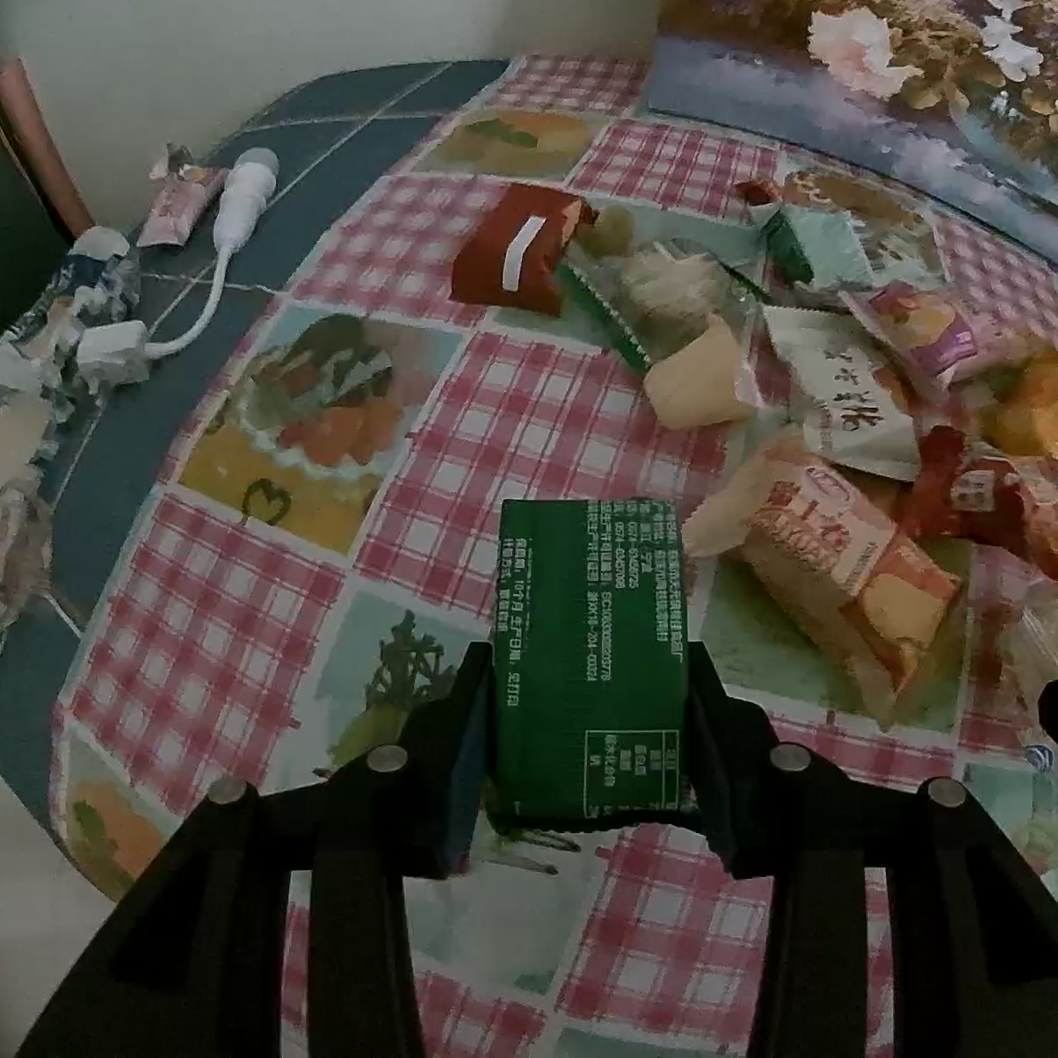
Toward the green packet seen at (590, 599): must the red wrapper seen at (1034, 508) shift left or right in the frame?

Left

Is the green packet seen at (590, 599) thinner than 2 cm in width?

No

